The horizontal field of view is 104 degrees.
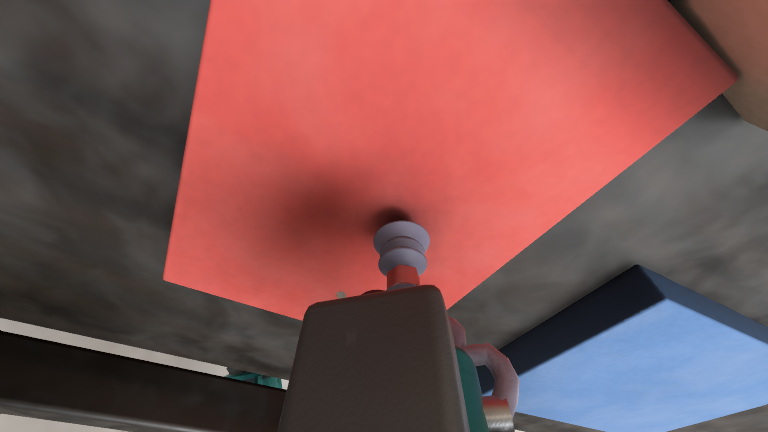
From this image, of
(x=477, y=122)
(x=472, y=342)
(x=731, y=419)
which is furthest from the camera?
(x=731, y=419)

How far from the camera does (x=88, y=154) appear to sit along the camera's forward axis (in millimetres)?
147

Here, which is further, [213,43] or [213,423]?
[213,423]

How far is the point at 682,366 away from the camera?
0.746 ft

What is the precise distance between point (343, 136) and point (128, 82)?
0.306ft

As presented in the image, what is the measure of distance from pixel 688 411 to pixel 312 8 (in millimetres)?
442

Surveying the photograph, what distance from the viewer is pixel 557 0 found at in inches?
3.49

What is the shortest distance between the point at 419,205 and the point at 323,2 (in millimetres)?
83

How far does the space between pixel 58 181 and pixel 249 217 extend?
0.352 ft

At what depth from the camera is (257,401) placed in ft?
1.007

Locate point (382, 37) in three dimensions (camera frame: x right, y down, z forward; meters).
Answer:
(0.000, -0.056, 0.095)

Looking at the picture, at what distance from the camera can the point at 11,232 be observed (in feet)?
0.594

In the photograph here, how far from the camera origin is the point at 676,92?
105mm

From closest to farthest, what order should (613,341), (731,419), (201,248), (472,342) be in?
(201,248) → (613,341) → (472,342) → (731,419)

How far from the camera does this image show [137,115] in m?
0.134

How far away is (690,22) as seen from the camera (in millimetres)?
97

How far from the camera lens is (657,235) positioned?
0.588 feet

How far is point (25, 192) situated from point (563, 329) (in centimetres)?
34.0

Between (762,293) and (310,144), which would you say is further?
(762,293)

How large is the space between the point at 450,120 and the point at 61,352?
1.206ft

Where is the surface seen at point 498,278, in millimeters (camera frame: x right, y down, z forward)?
(77, 42, 206)

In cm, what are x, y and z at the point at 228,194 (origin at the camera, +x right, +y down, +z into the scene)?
(-6.9, -0.9, 13.5)

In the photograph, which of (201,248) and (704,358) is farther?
(704,358)
